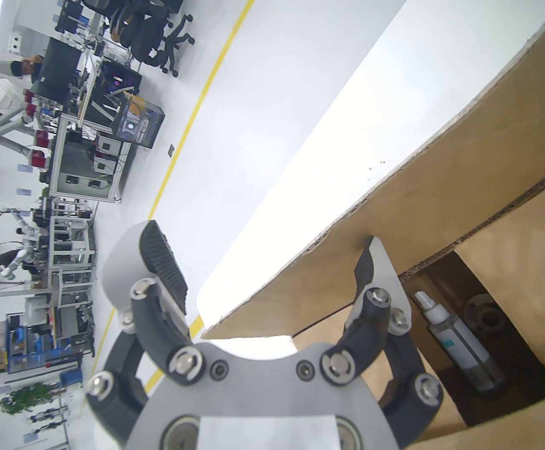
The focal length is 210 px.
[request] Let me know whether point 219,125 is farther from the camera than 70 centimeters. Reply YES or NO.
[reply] YES
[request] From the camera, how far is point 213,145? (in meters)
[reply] About 1.669 meters
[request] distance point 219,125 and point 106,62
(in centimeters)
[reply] About 253.8 centimeters
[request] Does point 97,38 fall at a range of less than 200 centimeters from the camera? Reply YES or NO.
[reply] NO
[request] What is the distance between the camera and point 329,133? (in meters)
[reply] About 0.392 meters
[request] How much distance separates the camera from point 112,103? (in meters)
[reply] About 2.350 meters
